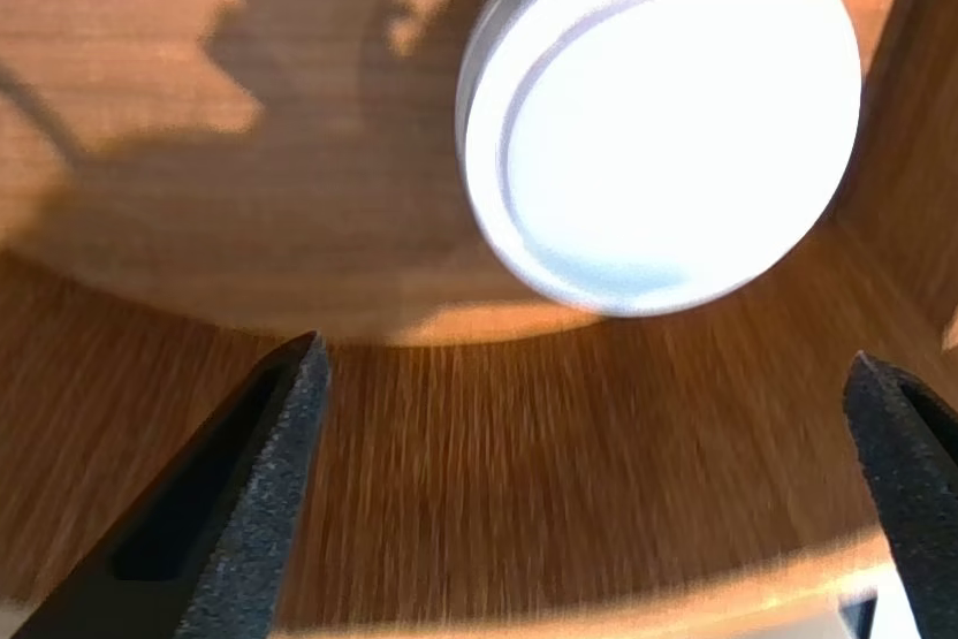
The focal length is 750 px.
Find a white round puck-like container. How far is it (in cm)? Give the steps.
Pixel: (659, 90)
Endpoints: (457, 141), (852, 141)
Size in pixels = 852 - 457 = 395 px
True size ≈ 7.5 cm
Distance from the camera = focal length * true size / size in pixels = 750 * 7.5 / 395 = 14.2 cm
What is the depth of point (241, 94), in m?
0.185
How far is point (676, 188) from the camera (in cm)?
14.6
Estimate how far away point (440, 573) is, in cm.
18.0
